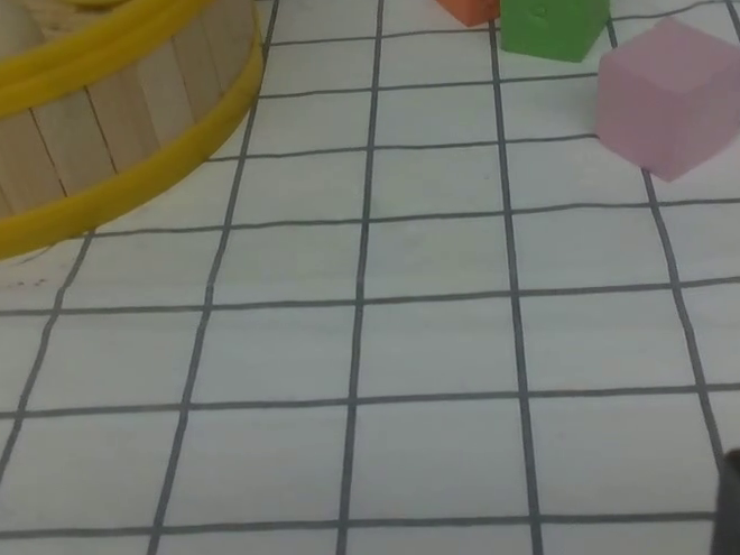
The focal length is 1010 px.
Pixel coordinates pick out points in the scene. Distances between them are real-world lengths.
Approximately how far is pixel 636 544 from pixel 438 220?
133mm

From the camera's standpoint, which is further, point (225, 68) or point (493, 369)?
point (225, 68)

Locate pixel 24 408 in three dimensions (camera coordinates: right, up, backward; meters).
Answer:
(-0.103, -0.039, -0.307)

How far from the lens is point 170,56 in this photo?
0.343 metres

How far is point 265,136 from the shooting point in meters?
0.389

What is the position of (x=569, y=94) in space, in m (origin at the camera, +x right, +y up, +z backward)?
(0.074, 0.068, -0.379)

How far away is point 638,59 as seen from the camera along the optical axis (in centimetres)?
32.8

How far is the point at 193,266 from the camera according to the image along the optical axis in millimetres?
341

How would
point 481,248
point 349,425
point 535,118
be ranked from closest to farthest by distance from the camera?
point 349,425
point 481,248
point 535,118

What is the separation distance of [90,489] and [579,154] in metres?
0.195

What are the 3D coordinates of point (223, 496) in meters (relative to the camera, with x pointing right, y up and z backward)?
(-0.039, -0.059, -0.273)

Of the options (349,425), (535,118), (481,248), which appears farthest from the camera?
(535,118)

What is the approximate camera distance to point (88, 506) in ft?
0.910

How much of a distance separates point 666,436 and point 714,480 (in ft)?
0.056

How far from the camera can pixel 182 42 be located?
0.346 meters

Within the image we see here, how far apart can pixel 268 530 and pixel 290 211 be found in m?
0.127

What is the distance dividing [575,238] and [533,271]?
20mm

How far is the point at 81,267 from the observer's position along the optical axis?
1.146 ft

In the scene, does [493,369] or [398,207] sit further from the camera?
[398,207]

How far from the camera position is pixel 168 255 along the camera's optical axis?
348 mm

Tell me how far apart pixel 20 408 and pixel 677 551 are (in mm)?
191

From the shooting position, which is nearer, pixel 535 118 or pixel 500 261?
pixel 500 261

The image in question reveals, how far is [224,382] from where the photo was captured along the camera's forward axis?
11.89 inches
